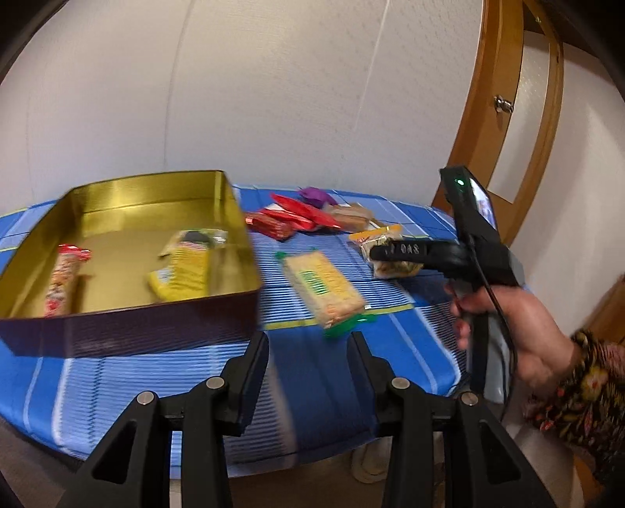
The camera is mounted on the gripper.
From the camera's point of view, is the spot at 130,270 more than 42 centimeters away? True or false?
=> false
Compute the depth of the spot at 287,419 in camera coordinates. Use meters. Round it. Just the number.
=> 0.14
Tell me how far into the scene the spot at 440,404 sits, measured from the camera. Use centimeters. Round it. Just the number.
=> 7
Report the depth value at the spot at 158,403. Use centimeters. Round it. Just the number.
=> 6
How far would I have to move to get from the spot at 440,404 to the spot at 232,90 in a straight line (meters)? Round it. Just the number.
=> 0.52
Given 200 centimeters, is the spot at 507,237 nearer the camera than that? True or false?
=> true
